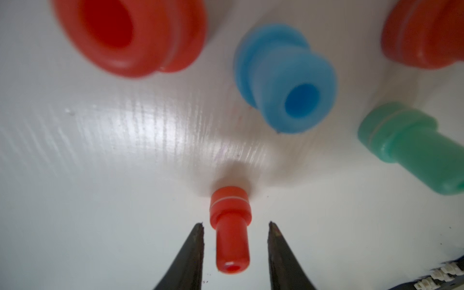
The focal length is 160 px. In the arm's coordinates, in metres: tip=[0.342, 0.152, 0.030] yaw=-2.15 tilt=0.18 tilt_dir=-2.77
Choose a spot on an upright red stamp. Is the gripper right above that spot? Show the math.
Upright red stamp: at (230, 206)
Spot straight below the gripper: (236, 234)
Error right in the picture ≈ -0.003 m
Error up in the picture ≈ 0.014 m
Picture right, in the arm's axes = (cos(yaw), sin(yaw)) = (cos(-2.15), sin(-2.15)) = (-0.547, -0.837)
Picture up, in the arm's axes = (-sin(yaw), cos(yaw)) = (0.837, -0.547)
Move = error right * picture right + error up * picture up = -0.003 * (-0.547, -0.837) + 0.014 * (0.837, -0.547) = (0.013, -0.005) m
New position = tip + move = (0.342, 0.152) + (0.013, -0.005) = (0.355, 0.147) m
Distance to move = sqrt(0.013^2 + (-0.005)^2) = 0.014 m
Lined up (within 0.02 m)? 0.014 < 0.02, so yes
